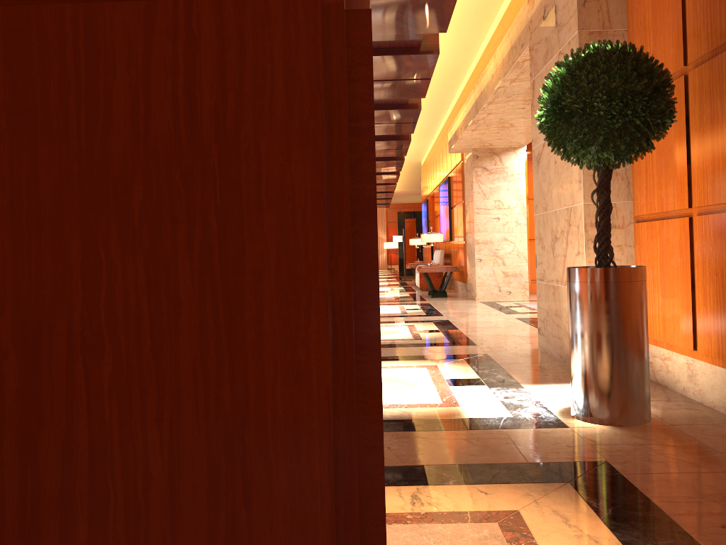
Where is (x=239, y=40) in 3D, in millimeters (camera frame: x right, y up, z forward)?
(-112, 188, 570)

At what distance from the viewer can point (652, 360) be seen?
413cm

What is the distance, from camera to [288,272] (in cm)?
57

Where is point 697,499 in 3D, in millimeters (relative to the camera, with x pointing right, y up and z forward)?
(1168, -877, 2191)

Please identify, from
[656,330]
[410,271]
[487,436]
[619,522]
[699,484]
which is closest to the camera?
[619,522]

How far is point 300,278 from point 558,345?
15.8 ft

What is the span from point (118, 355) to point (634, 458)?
8.49 ft

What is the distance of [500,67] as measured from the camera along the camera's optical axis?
692 centimetres

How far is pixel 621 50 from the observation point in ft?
10.3

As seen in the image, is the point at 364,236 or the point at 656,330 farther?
the point at 656,330

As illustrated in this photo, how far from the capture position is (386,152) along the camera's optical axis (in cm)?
1484

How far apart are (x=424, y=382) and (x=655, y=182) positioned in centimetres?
197

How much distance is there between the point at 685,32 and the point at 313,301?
12.4ft

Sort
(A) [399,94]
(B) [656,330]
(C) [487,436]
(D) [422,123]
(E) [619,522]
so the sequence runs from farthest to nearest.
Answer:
1. (D) [422,123]
2. (A) [399,94]
3. (B) [656,330]
4. (C) [487,436]
5. (E) [619,522]

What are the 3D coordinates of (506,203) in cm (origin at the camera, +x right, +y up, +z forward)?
(258, 79, 1128)

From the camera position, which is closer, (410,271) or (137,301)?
(137,301)

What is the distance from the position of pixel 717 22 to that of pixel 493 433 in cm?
236

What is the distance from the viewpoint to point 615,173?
4.34 meters

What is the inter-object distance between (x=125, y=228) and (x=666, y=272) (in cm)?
385

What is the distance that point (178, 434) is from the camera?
0.57 m

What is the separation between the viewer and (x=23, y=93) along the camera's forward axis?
0.57m

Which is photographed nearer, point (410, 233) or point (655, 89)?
point (655, 89)

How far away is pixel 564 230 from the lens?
15.7 feet
